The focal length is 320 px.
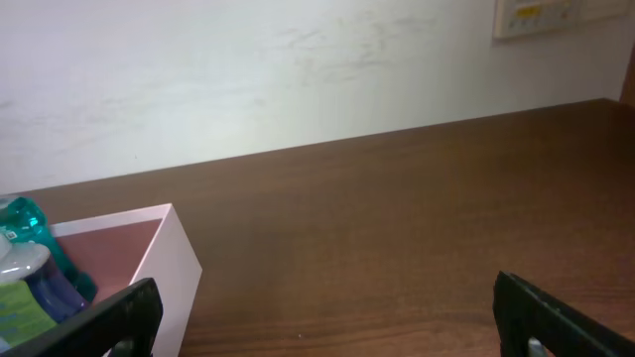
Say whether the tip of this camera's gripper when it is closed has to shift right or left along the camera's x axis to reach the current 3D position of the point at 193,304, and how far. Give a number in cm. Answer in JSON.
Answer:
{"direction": "left", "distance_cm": 12.2}

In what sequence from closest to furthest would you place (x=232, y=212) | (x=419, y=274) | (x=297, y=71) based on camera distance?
(x=419, y=274)
(x=232, y=212)
(x=297, y=71)

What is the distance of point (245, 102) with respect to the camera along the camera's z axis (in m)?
0.588

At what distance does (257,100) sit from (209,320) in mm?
396

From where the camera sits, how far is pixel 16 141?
614mm

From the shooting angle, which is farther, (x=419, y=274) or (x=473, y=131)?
(x=473, y=131)

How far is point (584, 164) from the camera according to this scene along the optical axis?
42.8 cm

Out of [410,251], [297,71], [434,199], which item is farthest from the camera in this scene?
[297,71]

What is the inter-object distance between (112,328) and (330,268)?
283 mm

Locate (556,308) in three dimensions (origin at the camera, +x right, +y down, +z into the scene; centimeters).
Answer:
(5.2, 2.8, 6.8)

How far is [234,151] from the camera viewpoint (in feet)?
2.086

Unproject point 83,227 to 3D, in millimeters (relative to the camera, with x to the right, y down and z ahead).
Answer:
(-234, 51, 323)

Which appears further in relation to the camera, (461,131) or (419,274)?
(461,131)

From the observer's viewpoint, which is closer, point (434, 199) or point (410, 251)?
point (410, 251)

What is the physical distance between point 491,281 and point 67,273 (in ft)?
1.360

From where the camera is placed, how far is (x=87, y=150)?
62.7 cm

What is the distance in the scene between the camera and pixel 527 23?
1.750 feet

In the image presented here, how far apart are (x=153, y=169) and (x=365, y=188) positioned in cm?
44.4

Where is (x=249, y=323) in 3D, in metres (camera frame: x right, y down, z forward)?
(-0.060, 0.134, 0.294)

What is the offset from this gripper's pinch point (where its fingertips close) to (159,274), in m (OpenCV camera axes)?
(-0.129, 0.046, 0.171)

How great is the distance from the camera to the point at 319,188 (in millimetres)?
478

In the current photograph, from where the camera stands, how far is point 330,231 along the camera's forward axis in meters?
0.389

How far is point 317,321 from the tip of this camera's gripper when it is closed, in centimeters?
21.2

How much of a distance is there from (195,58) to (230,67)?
0.059 m

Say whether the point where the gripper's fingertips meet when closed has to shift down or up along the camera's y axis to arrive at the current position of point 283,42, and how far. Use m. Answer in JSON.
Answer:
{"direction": "up", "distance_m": 0.262}

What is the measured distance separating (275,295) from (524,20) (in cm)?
58.3

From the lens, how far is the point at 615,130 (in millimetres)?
494
